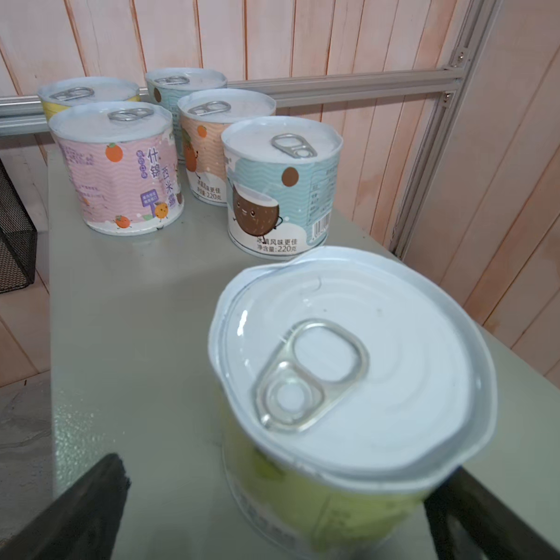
Query: How much more must the gripper move forward for its fingers to be level with the white-lidded tin at (x=211, y=109)? Answer in a sentence.
Result: In the pointing direction, the distance still to close between the jaws and the white-lidded tin at (x=211, y=109) is 20.3 centimetres.
Query: Q: lateral offset of the white-lidded tin at (x=211, y=109) from the end effector's fingertips. Answer in a sentence.
Result: Taken left-right from the claw, the white-lidded tin at (x=211, y=109) is located 4.2 centimetres to the left.
Query: To point directly at the white-lidded tin at (x=211, y=109), which way does the arm need to shift in the wrist camera view, upward or downward? Answer in a sentence.
Result: To face the white-lidded tin at (x=211, y=109) head-on, the arm should shift in its camera frame up.
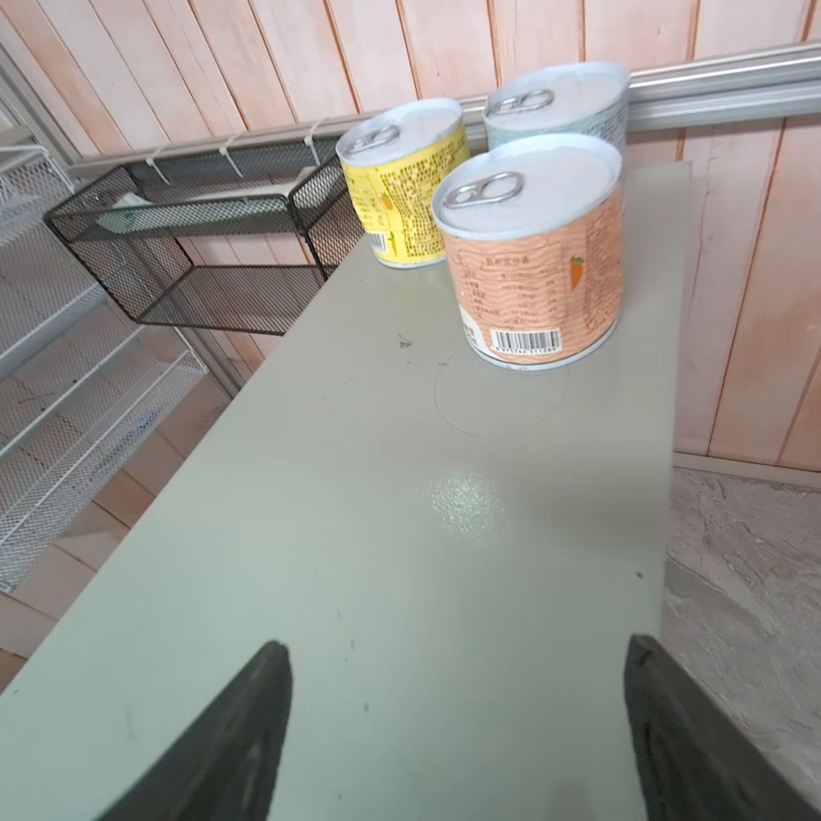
Query: How much more must the gripper move forward for its fingers to be level with the plain-lidded tin at (x=527, y=206)? Answer in a sentence.
Result: In the pointing direction, the distance still to close between the jaws and the plain-lidded tin at (x=527, y=206) is 12.2 centimetres.
Query: Q: lateral offset of the plain-lidded tin at (x=527, y=206) from the end effector's fingertips. Answer in a sentence.
Result: Taken left-right from the claw, the plain-lidded tin at (x=527, y=206) is located 3.0 centimetres to the right.
Query: To point directly at the plain-lidded tin at (x=527, y=206), which way does the arm need to shift in the wrist camera view, upward or downward? Answer in a sentence.
Result: To face the plain-lidded tin at (x=527, y=206) head-on, the arm should shift in its camera frame up.
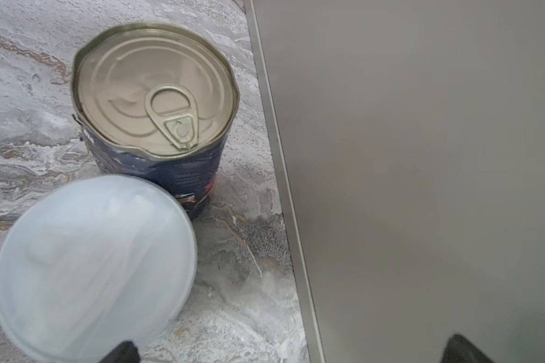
Query: How much more must the gripper move forward for its fingers to be level with the can at (x=152, y=83)? Answer in a sentence.
Result: In the pointing direction, the distance still to close between the jaws and the can at (x=152, y=83) is 9.3 centimetres.
Query: Q: lateral offset of the can at (x=152, y=83) from the end effector's fingertips. Answer in a sentence.
Result: Taken left-right from the claw, the can at (x=152, y=83) is located 6.4 centimetres to the left.
Query: To point directly at the can at (x=152, y=83), which way does the arm need to shift in the wrist camera view, upward or downward? Answer in a sentence.
Result: To face the can at (x=152, y=83) head-on, the arm should shift in its camera frame up.
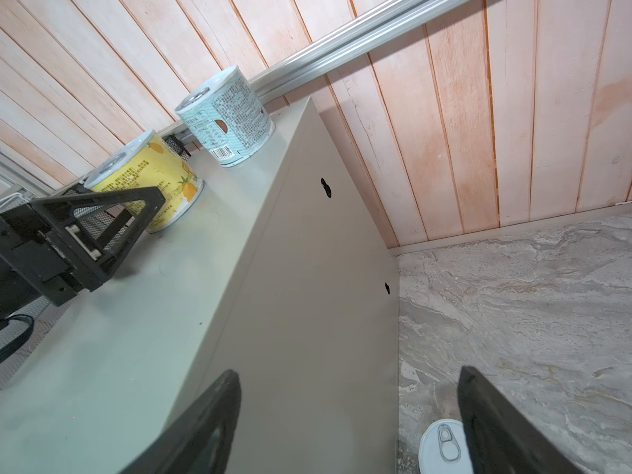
Query: How much more must the gripper move forward for its fingers to be level with the plain-lidded tin at (x=222, y=112)? Answer in a sentence.
Result: In the pointing direction, the distance still to close between the jaws and the plain-lidded tin at (x=222, y=112) is 20.5 centimetres.
Query: Q: lateral offset of the plain-lidded tin at (x=222, y=112) from the end effector's fingertips. Answer in a sentence.
Result: Taken left-right from the claw, the plain-lidded tin at (x=222, y=112) is located 11.0 centimetres to the left.
Query: To point directly at the plain-lidded tin at (x=222, y=112), which way does the arm need to shift in the wrist camera view, upward or downward? Answer in a sentence.
Result: To face the plain-lidded tin at (x=222, y=112) head-on, the arm should shift in its camera frame up.
